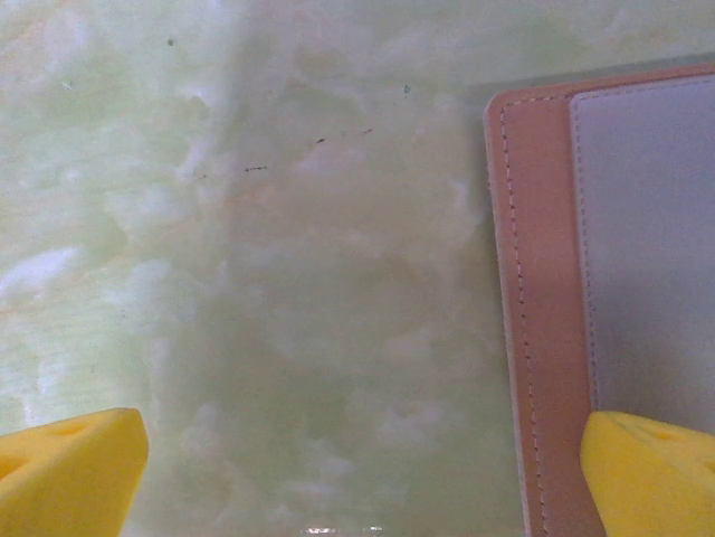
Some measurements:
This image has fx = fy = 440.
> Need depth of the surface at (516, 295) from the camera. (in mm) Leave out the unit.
99
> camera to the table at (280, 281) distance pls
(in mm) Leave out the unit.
106
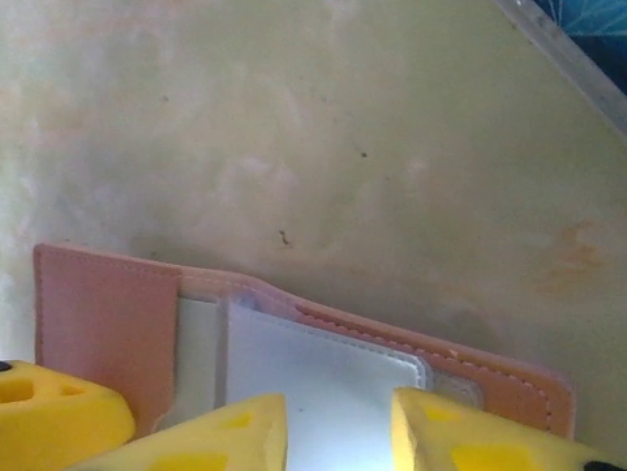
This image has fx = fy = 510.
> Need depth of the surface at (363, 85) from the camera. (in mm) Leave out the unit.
110
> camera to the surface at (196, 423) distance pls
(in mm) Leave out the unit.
80
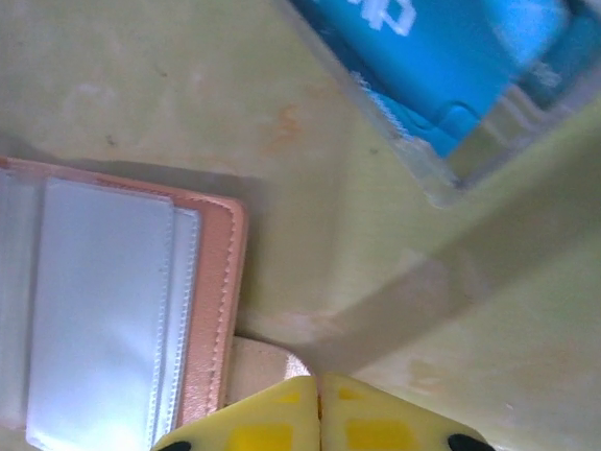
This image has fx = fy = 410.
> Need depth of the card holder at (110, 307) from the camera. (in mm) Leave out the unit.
131
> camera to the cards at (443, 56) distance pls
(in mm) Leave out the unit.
72
